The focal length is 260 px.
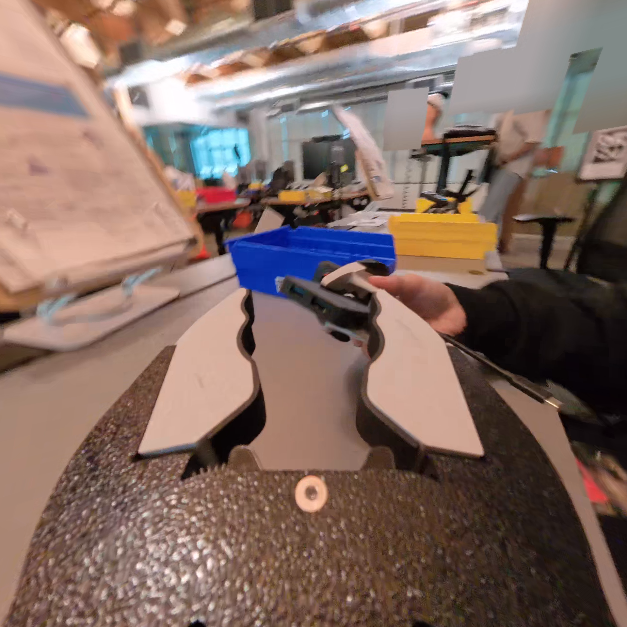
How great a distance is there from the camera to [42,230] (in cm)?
32.6

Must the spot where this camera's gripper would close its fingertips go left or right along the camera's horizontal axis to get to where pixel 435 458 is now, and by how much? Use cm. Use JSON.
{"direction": "right", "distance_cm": 2.8}

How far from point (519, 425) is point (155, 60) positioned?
20.085 feet

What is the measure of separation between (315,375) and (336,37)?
6.388m

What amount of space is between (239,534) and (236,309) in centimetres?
7.7

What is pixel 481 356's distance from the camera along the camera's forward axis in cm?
28.7

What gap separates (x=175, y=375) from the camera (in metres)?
0.078

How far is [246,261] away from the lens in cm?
52.4

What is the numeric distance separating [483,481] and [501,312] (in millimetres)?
280

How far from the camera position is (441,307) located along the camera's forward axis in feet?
0.889

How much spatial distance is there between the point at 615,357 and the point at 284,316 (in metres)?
0.401

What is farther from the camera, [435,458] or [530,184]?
[530,184]

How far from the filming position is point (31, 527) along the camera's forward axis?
0.180 metres

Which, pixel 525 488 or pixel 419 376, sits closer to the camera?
pixel 525 488

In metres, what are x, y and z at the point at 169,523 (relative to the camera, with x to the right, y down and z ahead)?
(-0.025, 0.036, 0.045)

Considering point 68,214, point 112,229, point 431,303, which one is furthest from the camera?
point 112,229

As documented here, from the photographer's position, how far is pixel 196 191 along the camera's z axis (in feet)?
7.284

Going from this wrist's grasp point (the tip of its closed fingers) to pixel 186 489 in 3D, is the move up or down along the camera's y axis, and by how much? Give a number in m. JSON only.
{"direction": "down", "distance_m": 0.044}

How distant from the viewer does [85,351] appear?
36.9 centimetres

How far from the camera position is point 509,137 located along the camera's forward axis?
2.330 meters

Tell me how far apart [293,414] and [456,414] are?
0.216m

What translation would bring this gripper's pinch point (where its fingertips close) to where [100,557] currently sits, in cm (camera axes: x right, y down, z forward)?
(-3.3, 4.9, -10.1)

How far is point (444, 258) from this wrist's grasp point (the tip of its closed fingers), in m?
0.757

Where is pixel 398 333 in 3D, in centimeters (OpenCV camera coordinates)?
(3.1, 0.7, 9.5)

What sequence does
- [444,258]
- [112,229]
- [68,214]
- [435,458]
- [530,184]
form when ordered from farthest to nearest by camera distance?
[530,184], [444,258], [112,229], [68,214], [435,458]

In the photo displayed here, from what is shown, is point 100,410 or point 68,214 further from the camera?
point 68,214

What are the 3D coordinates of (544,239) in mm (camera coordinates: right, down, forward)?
(1080, -347, 1228)
